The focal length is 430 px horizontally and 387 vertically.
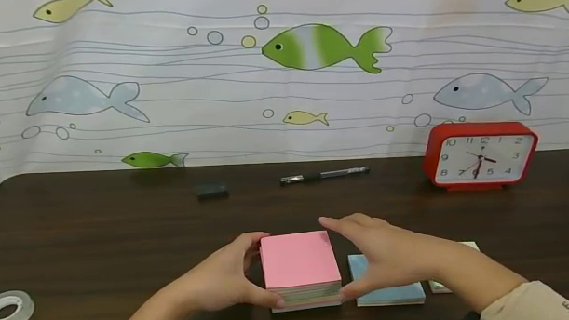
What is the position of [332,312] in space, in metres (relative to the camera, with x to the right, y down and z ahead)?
(0.053, 0.187, 0.461)

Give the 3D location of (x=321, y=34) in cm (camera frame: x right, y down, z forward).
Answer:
(5.0, -18.2, 58.3)

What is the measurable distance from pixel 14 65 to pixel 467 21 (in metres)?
0.58

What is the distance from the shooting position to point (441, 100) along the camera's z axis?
26.52 inches

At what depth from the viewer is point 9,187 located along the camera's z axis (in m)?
0.68

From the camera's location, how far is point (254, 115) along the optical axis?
0.66 metres

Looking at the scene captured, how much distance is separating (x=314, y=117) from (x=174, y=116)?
209mm

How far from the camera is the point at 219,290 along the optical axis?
0.39 meters

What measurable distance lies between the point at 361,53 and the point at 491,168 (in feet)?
0.91

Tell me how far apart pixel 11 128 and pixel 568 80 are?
0.82 metres

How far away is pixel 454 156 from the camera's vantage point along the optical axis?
0.63 metres

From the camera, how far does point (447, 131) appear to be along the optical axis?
23.88 inches

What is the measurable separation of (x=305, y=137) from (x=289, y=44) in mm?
173

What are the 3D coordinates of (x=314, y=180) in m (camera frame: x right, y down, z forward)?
(0.048, 0.037, 0.683)

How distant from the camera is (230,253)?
0.42 meters

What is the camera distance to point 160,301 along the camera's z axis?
364 mm

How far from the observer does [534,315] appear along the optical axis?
0.29 m
